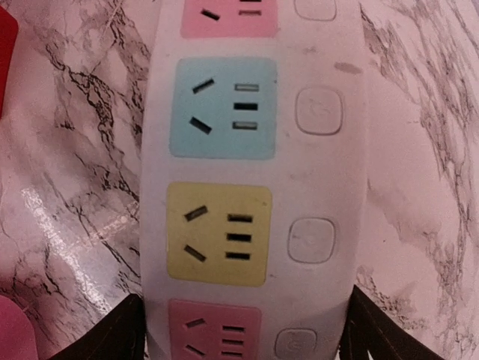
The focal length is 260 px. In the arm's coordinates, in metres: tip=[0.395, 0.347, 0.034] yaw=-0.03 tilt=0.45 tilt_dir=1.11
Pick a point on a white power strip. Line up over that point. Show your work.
White power strip: at (322, 172)
Going straight down, the gripper lands at: (236, 309)
Offset right in the picture ≈ 0.024 m
Offset up in the picture ≈ 0.054 m
Picture right, in the arm's axes = (cos(yaw), sin(yaw)) = (cos(-0.03), sin(-0.03)) = (1.000, -0.030)
Picture up, in the arm's axes = (-sin(yaw), cos(yaw)) = (0.030, 1.000)
Move = offset right * picture right + offset up * picture up = 0.024 * (1.000, -0.030) + 0.054 * (0.030, 1.000) = (0.026, 0.053) m
Goal = tip + move = (0.395, 0.347) + (0.026, 0.053) = (0.421, 0.400) m
Length of the move = sqrt(0.026^2 + 0.053^2) = 0.059 m
Lined up before the move (within 0.02 m)? 0.059 >= 0.02, so no
